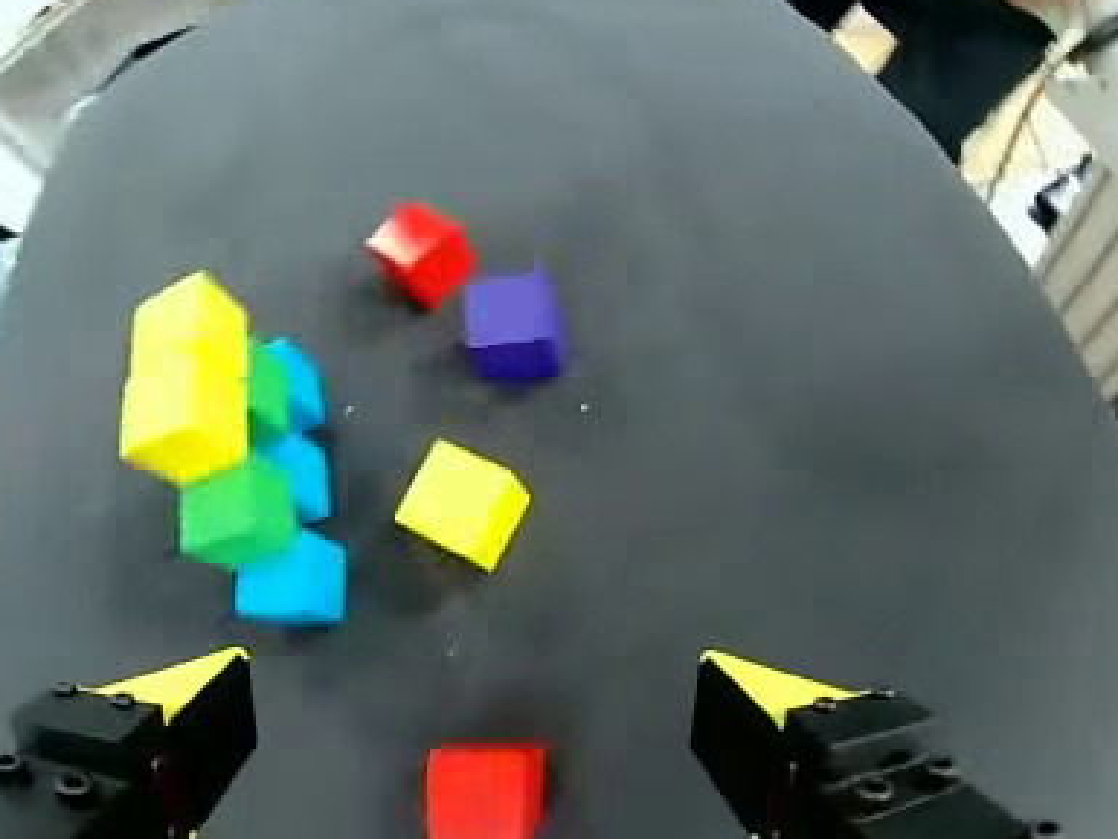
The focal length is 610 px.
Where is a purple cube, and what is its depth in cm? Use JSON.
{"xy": [515, 323], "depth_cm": 21.8}
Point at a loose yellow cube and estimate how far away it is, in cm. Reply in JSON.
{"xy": [463, 500], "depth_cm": 19.9}
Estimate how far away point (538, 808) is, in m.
0.171
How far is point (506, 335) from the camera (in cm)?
21.7
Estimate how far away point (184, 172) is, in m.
0.399
